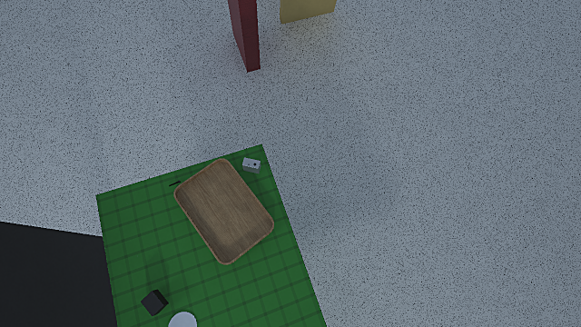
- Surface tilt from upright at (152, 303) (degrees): 90
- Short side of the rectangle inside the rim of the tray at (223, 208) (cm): 22.4
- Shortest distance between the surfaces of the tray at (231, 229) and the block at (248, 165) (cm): 2.6
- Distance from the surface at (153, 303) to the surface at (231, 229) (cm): 32.8
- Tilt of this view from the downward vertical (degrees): 19
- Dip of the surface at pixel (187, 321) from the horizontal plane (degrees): 0
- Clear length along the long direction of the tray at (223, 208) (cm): 33.0
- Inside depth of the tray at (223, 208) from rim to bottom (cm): 2.3
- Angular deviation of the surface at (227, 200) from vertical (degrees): 90
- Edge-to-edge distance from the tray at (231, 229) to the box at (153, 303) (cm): 20.4
